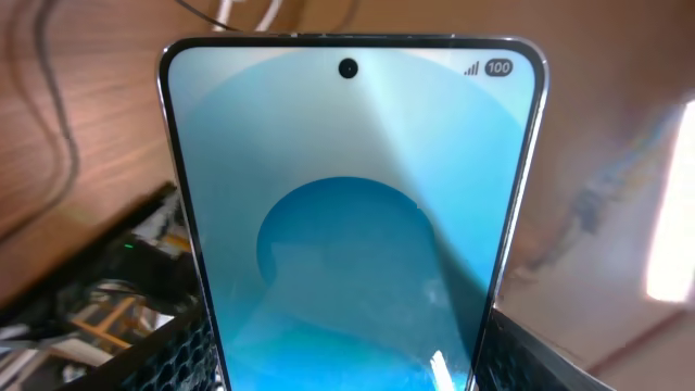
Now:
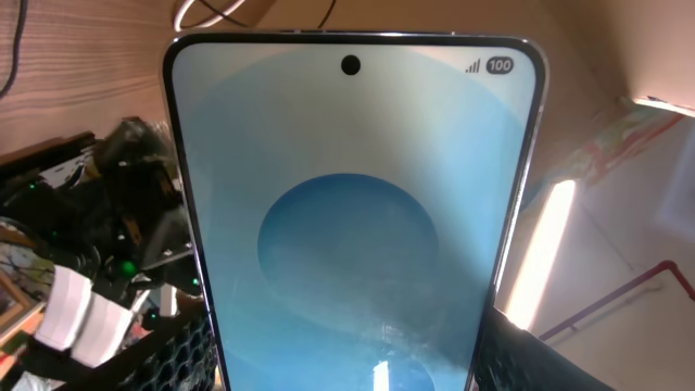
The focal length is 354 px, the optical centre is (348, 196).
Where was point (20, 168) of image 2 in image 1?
[116, 232]
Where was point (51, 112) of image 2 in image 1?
[126, 176]
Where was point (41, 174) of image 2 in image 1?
[133, 232]
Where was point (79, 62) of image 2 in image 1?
[133, 124]
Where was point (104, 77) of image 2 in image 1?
[163, 130]
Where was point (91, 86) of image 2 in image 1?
[154, 141]
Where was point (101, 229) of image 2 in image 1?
[192, 276]
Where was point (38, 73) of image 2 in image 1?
[100, 146]
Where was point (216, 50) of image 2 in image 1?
moved
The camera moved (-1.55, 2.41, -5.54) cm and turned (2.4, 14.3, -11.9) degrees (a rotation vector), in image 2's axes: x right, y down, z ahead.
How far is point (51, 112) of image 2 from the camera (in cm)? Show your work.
Same point in image 1: (126, 176)
Lens distortion: small
Corrected for the turn = (126, 176) rotated by (-2.4, -14.3, 11.9) degrees = (-11, 122)
Shift in x = -11 - 51 = -62 px
Pixels from centre = -11 - 348 = -359 px
Depth = (focal length · move right - pixels from centre · move ahead) / shift = (354 · (-1.55) - (-359) · (-5.54)) / (-62) = (-548.7 - 1988.86) / (-62) = -2537.56 / (-62) = 40.9 cm
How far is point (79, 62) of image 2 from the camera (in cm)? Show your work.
Same point in image 1: (133, 124)
Lens distortion: small
Corrected for the turn = (133, 124) rotated by (-2.4, -14.3, 11.9) degrees = (16, 64)
Shift in x = 16 - 79 = -63 px
Pixels from centre = 16 - 348 = -332 px
Depth = (focal length · move right - pixels from centre · move ahead) / shift = (354 · (-1.55) - (-332) · (-5.54)) / (-63) = (-548.7 - 1839.28) / (-63) = -2387.98 / (-63) = 37.9 cm
